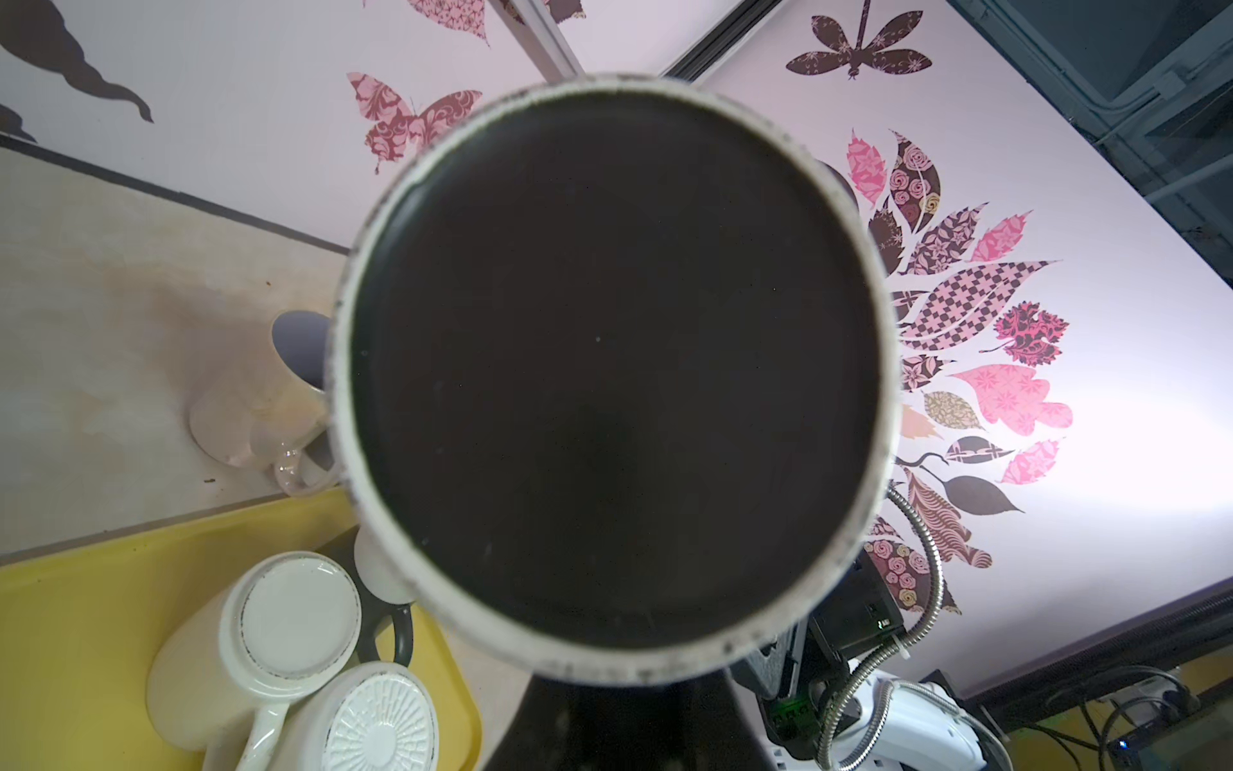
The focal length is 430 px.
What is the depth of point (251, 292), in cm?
47.2
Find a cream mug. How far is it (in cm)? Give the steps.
Location: (263, 646)
Edge pixels: (198, 610), (307, 696)
Apparent span = √((307 − 198)² + (696 − 610)²) = 139 px
Physical span ≈ 7.9 cm
Depth = focal length × physical span ÷ apparent span = 430 × 7.9 ÷ 139 = 24.4 cm
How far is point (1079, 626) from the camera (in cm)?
59.0
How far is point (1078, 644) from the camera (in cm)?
58.9
